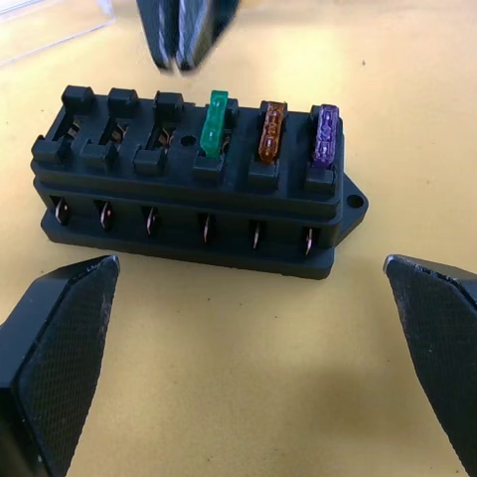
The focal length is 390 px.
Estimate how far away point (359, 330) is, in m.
0.108
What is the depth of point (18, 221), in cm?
13.7
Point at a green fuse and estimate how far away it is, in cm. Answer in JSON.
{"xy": [216, 122], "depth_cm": 10.8}
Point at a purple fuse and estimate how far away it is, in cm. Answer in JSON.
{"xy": [324, 132], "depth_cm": 10.4}
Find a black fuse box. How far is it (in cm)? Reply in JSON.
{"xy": [196, 188], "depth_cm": 10.6}
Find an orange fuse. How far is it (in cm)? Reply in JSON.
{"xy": [270, 130], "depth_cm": 10.7}
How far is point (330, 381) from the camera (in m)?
0.102
